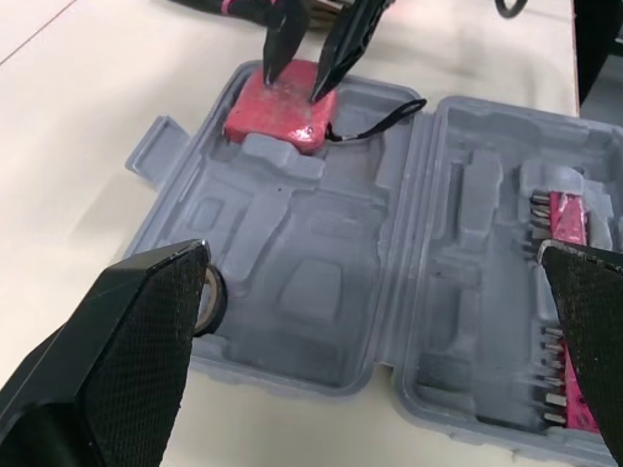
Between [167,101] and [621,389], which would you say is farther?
[167,101]

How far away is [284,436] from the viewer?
0.198 metres

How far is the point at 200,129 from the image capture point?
27.8cm

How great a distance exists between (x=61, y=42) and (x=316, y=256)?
0.285 meters

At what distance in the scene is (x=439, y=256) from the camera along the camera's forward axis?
240 millimetres

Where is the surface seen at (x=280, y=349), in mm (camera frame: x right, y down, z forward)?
(-14, 51, 215)

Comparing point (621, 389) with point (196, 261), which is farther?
point (196, 261)

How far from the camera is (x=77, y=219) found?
26.6 centimetres

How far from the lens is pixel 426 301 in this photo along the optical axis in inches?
8.86

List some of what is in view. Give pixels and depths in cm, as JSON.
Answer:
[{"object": "tape measure", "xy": [275, 118], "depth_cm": 28.4}, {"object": "tool case", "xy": [306, 292], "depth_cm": 23.1}]

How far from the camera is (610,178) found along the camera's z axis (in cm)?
27.8

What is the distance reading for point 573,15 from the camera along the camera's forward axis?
403 mm

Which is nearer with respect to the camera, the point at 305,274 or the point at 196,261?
the point at 196,261

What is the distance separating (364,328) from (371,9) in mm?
177

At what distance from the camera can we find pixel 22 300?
0.780ft

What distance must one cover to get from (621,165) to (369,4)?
0.178 m

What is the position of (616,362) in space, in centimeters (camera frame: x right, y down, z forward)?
(5.0, 2.1, 7.6)

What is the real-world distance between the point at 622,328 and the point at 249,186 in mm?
217
